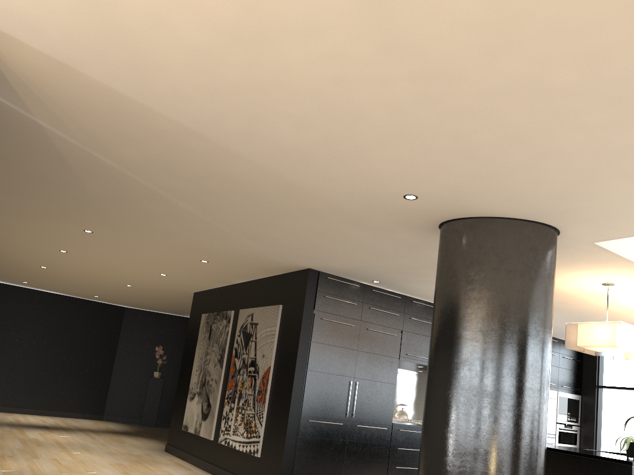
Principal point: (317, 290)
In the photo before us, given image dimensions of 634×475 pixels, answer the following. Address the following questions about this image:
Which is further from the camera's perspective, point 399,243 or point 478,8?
point 399,243

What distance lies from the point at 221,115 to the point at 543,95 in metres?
1.70

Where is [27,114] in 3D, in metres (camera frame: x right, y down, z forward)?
(-1.81, -1.10, 3.42)

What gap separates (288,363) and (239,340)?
4.54ft

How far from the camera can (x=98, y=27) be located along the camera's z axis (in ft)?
8.03

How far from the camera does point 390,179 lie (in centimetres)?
368

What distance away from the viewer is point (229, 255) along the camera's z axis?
648 cm

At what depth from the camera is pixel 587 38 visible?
210 centimetres

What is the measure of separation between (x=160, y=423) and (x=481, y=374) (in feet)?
35.6

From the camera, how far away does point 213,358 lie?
8.27m

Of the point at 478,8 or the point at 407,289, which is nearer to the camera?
the point at 478,8

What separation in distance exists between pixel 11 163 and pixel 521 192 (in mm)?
3872

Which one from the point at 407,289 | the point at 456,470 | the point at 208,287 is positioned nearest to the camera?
the point at 456,470

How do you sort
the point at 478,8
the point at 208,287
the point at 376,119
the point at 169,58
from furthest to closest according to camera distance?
the point at 208,287, the point at 376,119, the point at 169,58, the point at 478,8

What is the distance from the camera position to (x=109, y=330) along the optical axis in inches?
516

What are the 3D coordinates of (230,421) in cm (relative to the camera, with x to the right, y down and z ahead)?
(-117, 177, 736)

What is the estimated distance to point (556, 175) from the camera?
10.8 feet

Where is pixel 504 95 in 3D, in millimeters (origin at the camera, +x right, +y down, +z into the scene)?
(874, -907, 2550)

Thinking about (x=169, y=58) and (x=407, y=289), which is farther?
(x=407, y=289)

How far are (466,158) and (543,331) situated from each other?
1.53 meters

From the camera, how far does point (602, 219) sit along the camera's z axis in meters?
3.87

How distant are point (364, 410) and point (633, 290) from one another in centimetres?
329

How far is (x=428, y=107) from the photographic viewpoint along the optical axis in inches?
108
